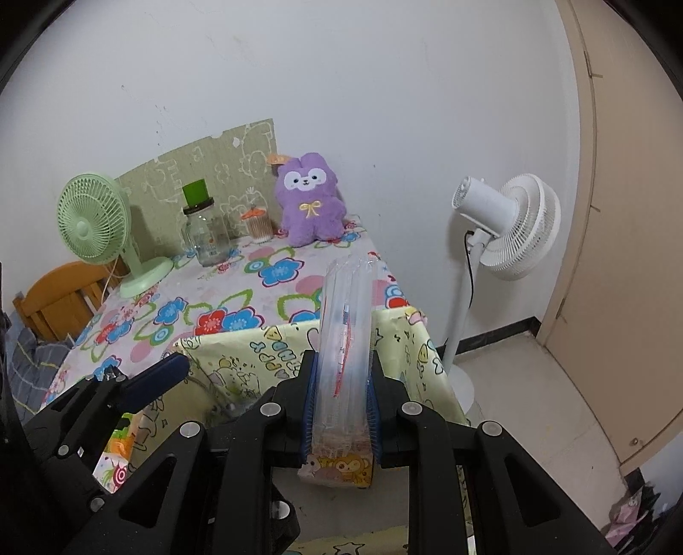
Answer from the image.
1. If you counted objects on each side of the photo's vertical midline, which side's count, left or right, would leave out the white floor fan?
left
2. In the camera image, which way should you move to go from the white floor fan toward the purple plush animal, left or right?
left
